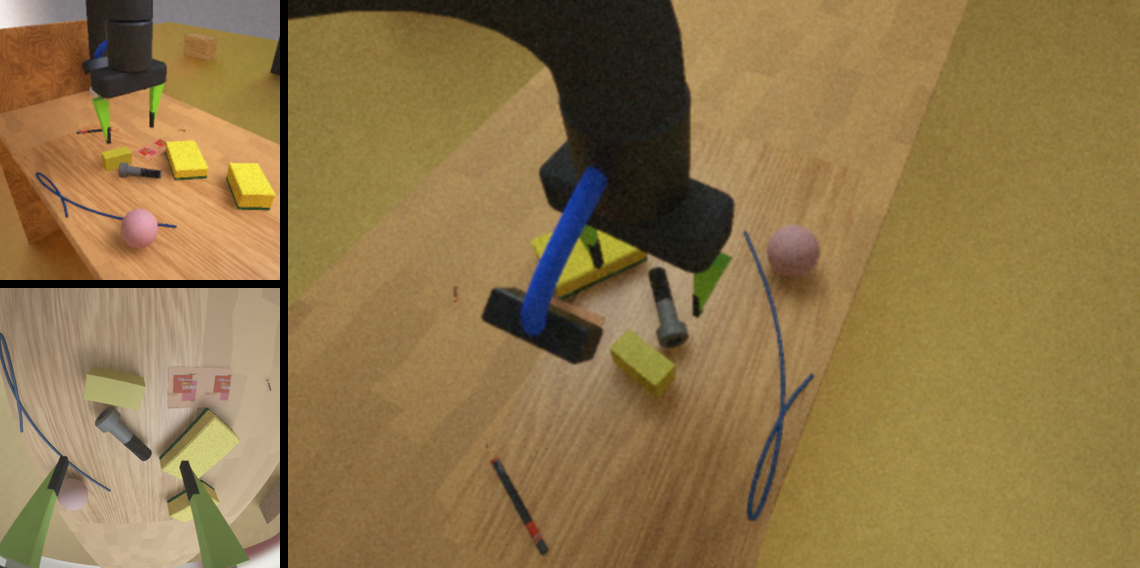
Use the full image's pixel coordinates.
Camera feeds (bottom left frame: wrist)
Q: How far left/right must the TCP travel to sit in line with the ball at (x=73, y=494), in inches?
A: 3.4 inches to the left
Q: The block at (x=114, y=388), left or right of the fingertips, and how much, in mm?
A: 10 millimetres to the left
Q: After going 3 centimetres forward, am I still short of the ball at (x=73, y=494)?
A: yes
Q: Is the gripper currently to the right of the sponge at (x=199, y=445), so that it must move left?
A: no
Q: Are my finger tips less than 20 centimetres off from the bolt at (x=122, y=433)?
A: yes
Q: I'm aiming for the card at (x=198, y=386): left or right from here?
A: right
